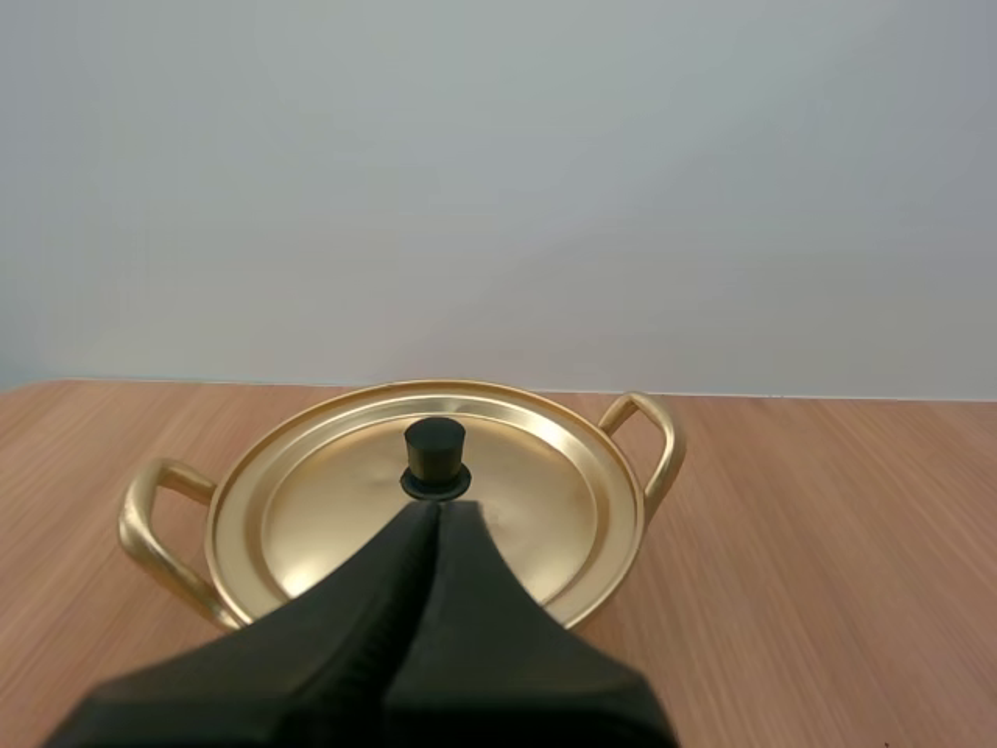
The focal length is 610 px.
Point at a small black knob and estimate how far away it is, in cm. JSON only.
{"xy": [438, 476], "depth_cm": 23.2}
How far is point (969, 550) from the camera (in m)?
0.319
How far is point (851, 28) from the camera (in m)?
0.335
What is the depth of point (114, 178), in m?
0.373
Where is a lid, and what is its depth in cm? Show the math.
Location: (313, 491)
Edge pixels: (216, 499), (643, 505)
Apparent size = √((643 - 216)² + (505 - 499)²) = 427 px
Physical size ≈ 16.5 cm
Distance = focal length × physical size / apparent size = 610 × 16.5 / 427 = 23.6 cm
